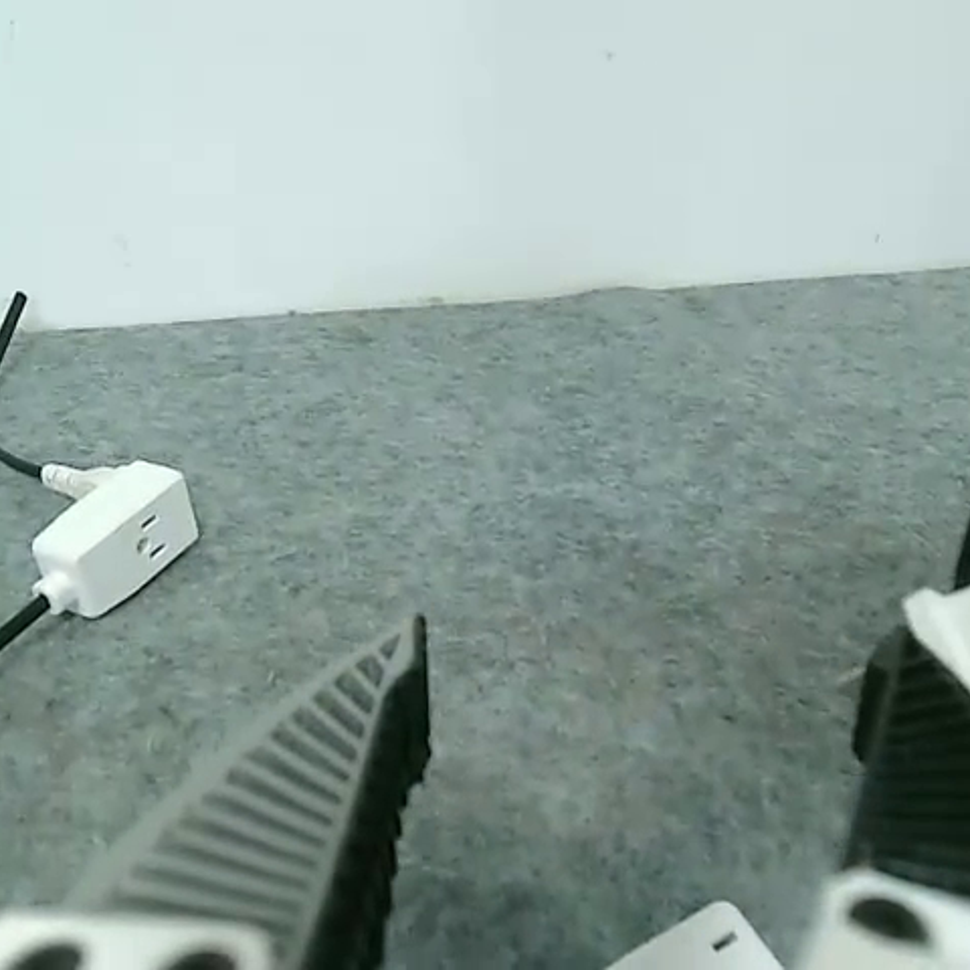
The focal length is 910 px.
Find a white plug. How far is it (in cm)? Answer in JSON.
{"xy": [130, 526], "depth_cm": 29.1}
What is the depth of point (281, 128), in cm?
41.7
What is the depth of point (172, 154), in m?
0.408
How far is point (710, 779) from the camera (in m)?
0.273
